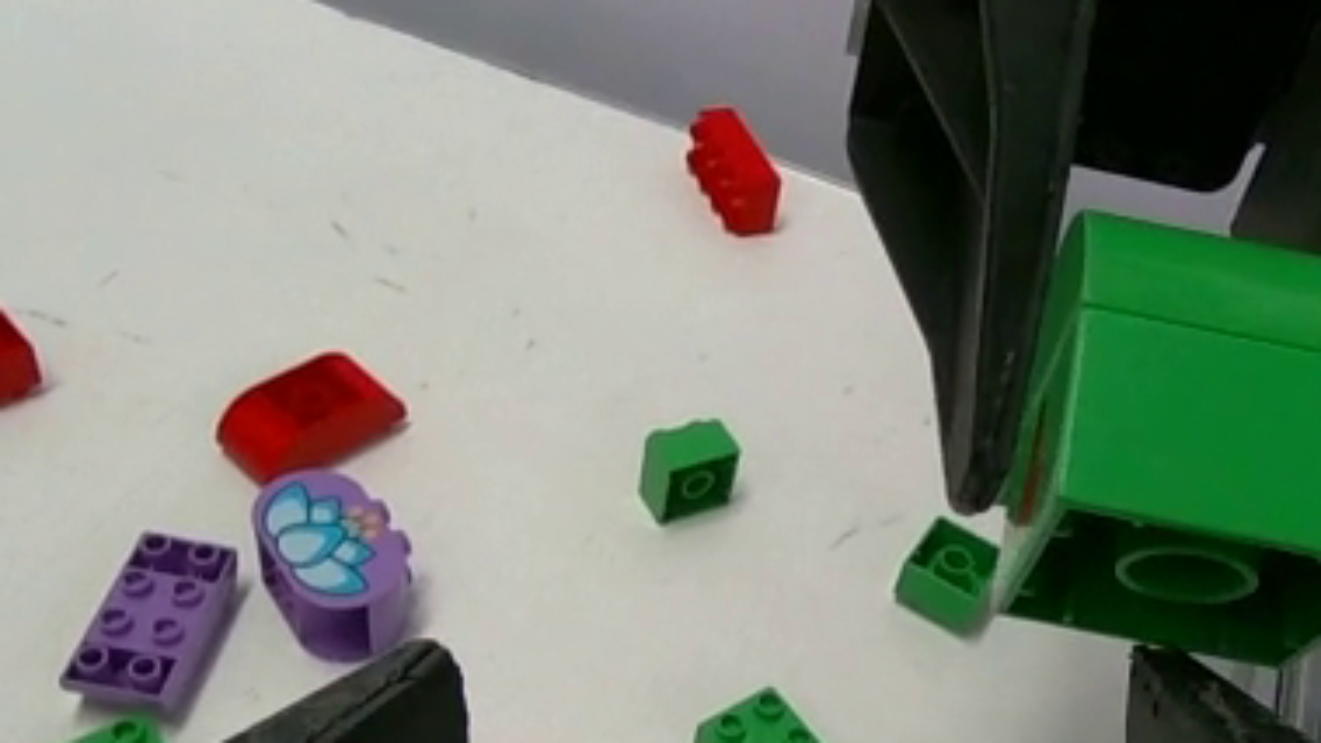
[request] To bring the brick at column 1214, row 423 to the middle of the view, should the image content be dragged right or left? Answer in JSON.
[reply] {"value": "left"}
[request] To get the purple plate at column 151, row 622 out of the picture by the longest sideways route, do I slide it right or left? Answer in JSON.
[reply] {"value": "right"}
